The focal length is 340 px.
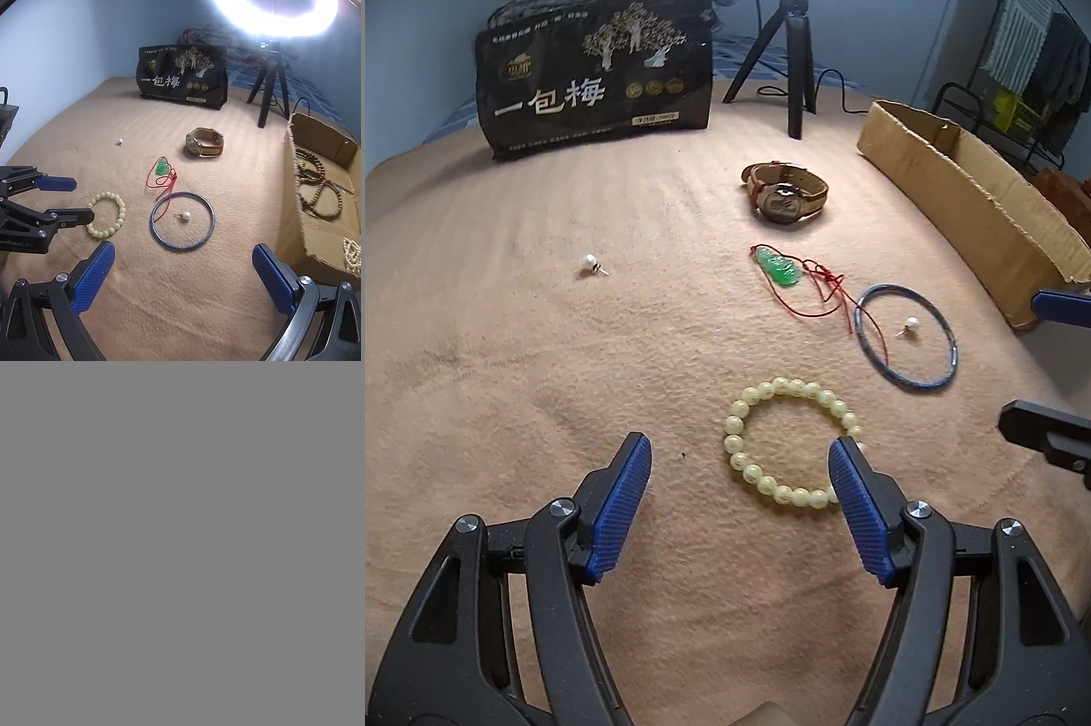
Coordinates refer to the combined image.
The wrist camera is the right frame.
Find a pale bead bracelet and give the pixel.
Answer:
(789, 441)

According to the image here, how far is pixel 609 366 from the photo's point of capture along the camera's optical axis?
0.152 m

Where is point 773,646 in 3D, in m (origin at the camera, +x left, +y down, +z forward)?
(-0.017, 0.111, 0.100)

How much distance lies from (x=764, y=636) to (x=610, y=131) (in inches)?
15.48

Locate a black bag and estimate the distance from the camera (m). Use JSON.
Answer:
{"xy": [593, 77], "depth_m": 0.221}

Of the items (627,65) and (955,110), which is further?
(955,110)

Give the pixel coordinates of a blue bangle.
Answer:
[907,336]

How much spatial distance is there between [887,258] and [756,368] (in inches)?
5.18

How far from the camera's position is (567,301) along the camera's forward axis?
0.168m

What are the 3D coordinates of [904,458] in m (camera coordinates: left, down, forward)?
(-0.083, 0.046, 0.142)

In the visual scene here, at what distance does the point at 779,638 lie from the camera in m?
0.101

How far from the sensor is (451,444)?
0.122 metres

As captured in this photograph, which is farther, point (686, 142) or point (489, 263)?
point (686, 142)

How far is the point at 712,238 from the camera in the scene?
201 mm

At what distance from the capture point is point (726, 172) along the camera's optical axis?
0.806ft

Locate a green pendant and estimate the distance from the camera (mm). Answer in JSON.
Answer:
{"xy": [781, 267], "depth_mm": 188}

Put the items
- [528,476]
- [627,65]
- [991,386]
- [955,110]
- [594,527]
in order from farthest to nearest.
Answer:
1. [955,110]
2. [627,65]
3. [991,386]
4. [528,476]
5. [594,527]

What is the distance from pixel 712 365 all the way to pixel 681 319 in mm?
30

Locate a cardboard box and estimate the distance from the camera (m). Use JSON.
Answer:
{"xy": [975, 202], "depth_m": 0.184}

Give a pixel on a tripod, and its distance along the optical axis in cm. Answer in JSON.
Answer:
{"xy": [794, 67], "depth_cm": 26.5}

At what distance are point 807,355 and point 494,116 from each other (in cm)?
35.3

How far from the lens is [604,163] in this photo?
0.244 m

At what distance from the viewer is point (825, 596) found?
0.111 metres
